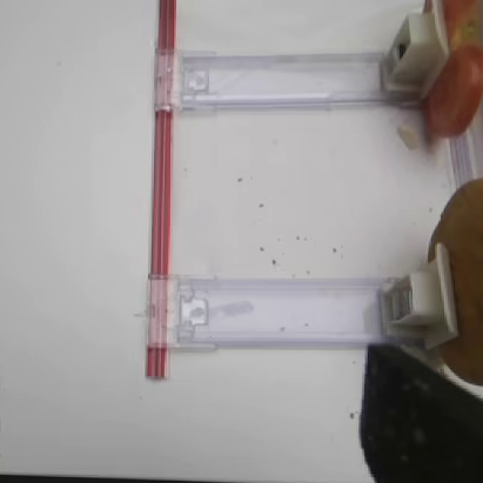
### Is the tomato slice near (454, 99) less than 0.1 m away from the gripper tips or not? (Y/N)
N

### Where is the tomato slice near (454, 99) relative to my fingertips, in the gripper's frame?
right by 0.138 m / up by 0.037 m / forward by 0.190 m

